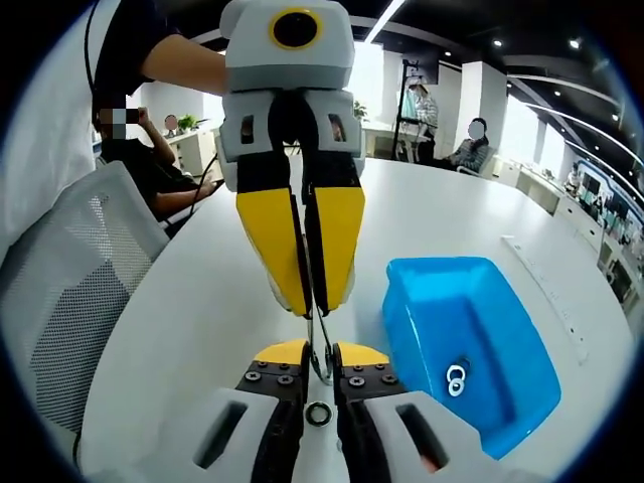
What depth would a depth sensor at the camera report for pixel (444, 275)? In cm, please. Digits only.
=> 17
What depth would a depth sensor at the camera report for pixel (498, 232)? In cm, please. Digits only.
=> 31
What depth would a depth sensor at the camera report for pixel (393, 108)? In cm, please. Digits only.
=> 327
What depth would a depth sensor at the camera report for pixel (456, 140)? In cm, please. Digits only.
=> 329
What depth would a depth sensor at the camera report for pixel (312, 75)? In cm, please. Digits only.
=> 10
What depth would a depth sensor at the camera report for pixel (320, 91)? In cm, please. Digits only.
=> 11
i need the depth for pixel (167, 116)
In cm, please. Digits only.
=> 244
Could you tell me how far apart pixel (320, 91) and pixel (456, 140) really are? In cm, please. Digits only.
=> 464
